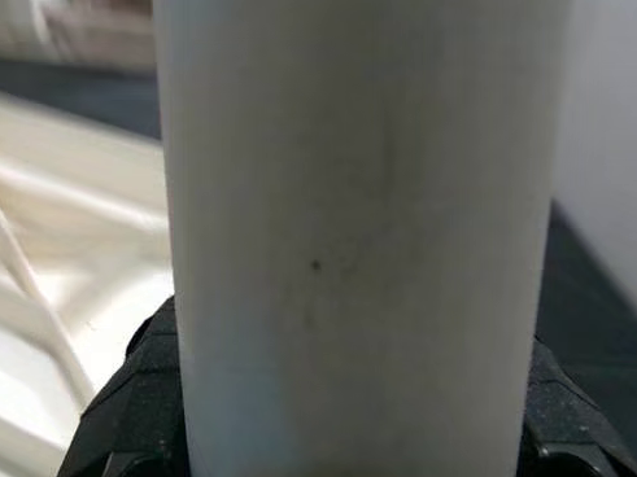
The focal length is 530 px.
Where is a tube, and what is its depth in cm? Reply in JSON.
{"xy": [357, 198], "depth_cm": 5.1}
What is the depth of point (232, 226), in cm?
5.4
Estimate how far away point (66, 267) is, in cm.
34.5
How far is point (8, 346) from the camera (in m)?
0.280
